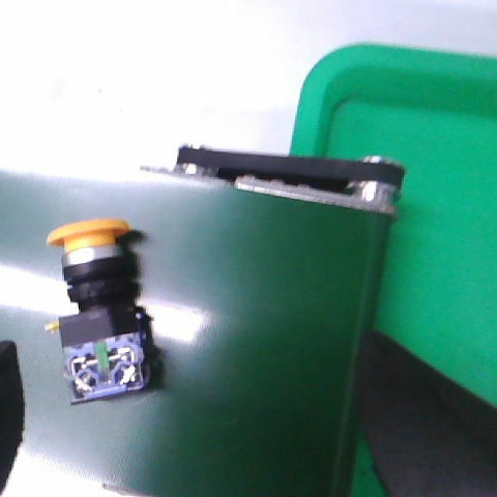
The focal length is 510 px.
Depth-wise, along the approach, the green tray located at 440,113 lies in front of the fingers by 8.6 inches.
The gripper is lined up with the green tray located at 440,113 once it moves 5.9 inches right and 1.2 inches up.
